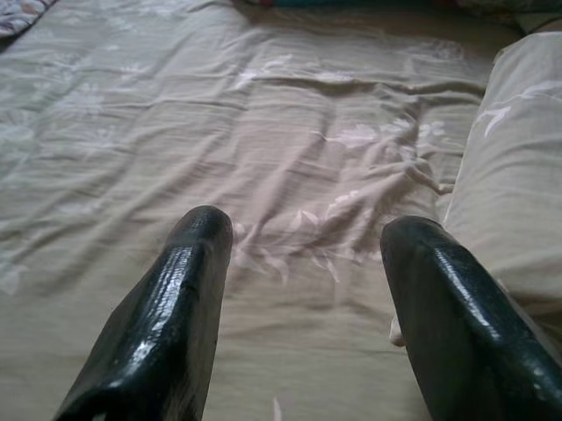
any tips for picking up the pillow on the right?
pinch a soft edge and lift gently
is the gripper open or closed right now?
it's open, with a wide gap between the two fingers.
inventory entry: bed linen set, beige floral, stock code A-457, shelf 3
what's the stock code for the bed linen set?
the stock code is A-457.
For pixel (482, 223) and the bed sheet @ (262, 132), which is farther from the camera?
The bed sheet @ (262, 132)
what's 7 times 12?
it's 84
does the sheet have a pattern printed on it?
yes, it has a pale floral pattern.
